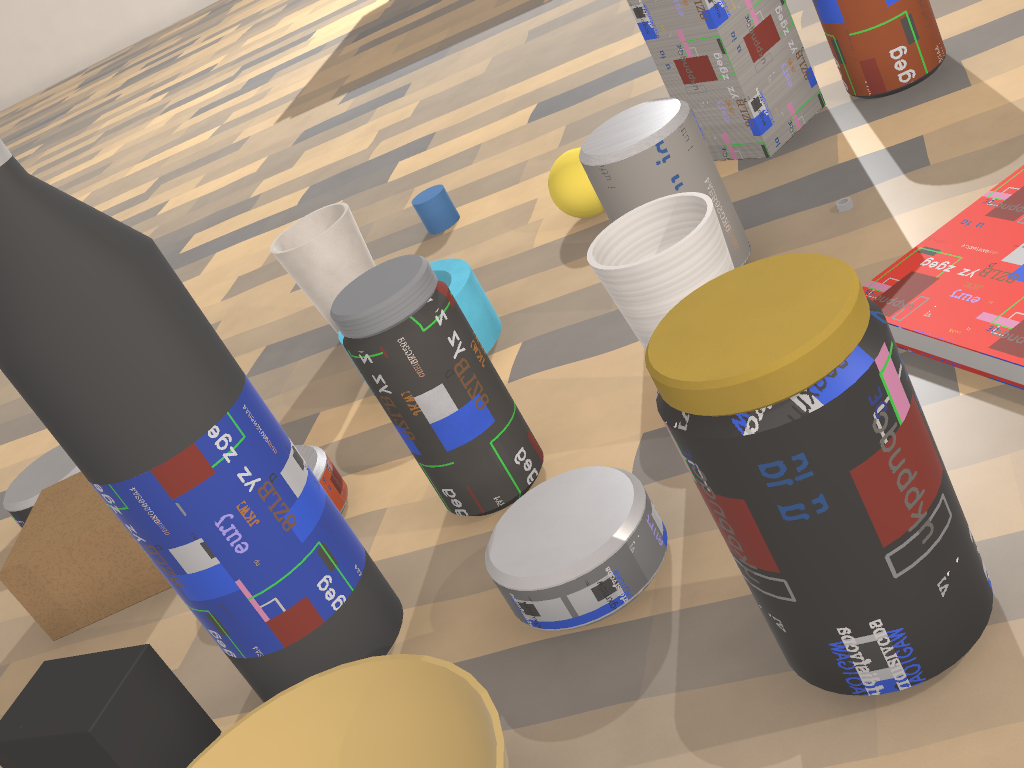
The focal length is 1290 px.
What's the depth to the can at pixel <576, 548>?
59.1 centimeters
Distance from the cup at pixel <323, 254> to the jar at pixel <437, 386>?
33.0 centimeters
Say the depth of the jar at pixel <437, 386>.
67.3 centimeters
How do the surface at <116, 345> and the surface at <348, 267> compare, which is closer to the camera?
the surface at <116, 345>
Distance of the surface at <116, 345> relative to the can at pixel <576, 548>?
22.3 centimeters
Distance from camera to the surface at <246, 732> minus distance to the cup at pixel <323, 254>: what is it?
-39.9 centimeters
